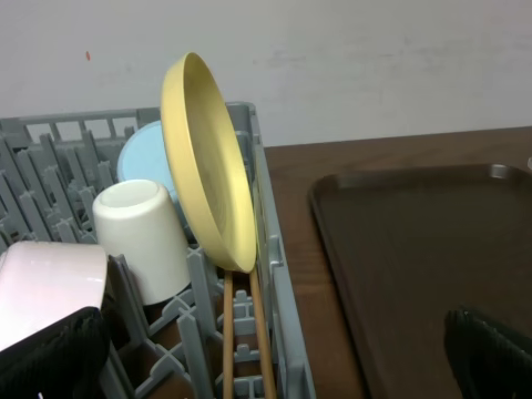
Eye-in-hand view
**Question:** tcp to the brown serving tray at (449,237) along the approach axis, how far
Report lengths in inches. Reply in plain English.
**Answer:** Measured along the approach axis, the fingertips are short of the brown serving tray by 10.2 inches.

**Question:** Is the grey dish rack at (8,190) left or right of the gripper, and by how much? Report lengths in inches. Reply in plain English.
**Answer:** Measured left/right from the fingertips, the grey dish rack sits 10.9 inches to the left.

**Question:** How big is the sideways gap from the hand to the brown serving tray, and which way? Report lengths in inches. Reply in plain English.
**Answer:** Measured sideways from the fingers, the position of the brown serving tray is 7.4 inches to the right.

**Question:** How far is it from the fingertips to the white cup at (139,227)? Report lengths in inches. Reply in plain English.
**Answer:** Measured from the fingertips, the white cup at (139,227) is 7.7 inches away.

